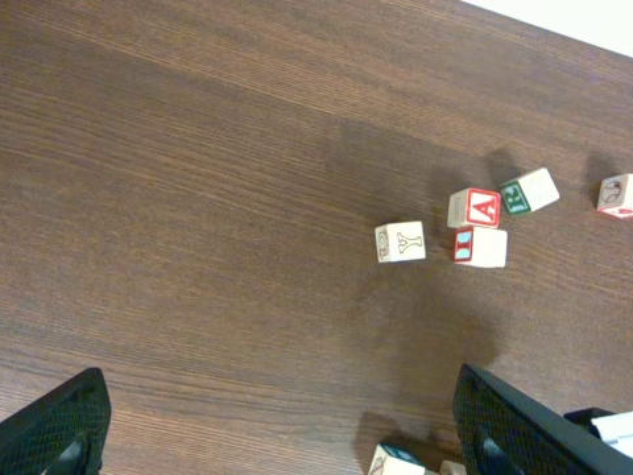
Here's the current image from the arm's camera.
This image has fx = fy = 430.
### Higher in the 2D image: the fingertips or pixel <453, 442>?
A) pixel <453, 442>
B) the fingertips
B)

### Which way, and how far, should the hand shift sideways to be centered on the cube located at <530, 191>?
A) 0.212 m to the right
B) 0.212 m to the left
A)

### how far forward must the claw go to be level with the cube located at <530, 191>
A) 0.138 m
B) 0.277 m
B)

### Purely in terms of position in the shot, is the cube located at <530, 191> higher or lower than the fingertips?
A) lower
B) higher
B)

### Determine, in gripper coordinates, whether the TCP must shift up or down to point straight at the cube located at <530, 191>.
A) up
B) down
B)

